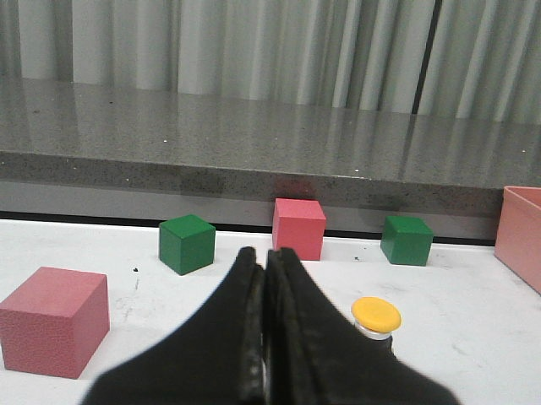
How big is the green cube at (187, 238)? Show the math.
True span: about 6.9 cm
Edge pixels: (187, 215), (187, 272)
Apparent span = 272 - 215 = 57 px
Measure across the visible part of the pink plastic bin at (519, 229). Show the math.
True span: about 11.9 cm
Edge pixels: (517, 186), (517, 273)
Apparent span = 273 - 186 = 87 px
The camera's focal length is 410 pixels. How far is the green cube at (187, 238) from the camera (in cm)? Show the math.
Depth = focal length * true span / apparent span = 410 * 6.9 / 57 = 49.6 cm
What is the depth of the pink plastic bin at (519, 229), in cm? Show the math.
Depth = focal length * true span / apparent span = 410 * 11.9 / 87 = 56.1 cm
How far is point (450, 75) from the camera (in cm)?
118.3
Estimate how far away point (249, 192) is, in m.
0.57
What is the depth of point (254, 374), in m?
0.06
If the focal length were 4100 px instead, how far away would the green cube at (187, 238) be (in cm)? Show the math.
Depth = focal length * true span / apparent span = 4100 * 6.9 / 57 = 496.3 cm
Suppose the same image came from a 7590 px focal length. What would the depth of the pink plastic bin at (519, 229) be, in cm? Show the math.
Depth = focal length * true span / apparent span = 7590 * 11.9 / 87 = 1038.2 cm
